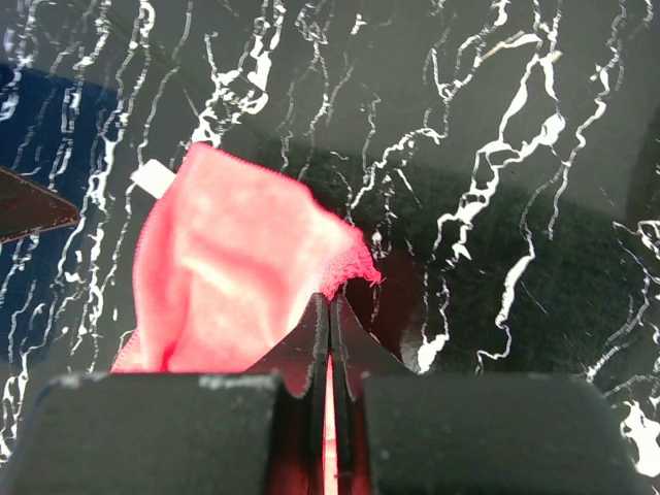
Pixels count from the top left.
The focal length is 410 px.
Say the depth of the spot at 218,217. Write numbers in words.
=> Thirty-one centimetres.
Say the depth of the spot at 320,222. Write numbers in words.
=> Twenty-eight centimetres.
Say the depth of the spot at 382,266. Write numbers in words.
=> Twenty-eight centimetres.
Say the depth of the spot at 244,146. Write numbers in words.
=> Thirty-two centimetres.
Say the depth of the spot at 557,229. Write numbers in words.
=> Twenty-five centimetres.
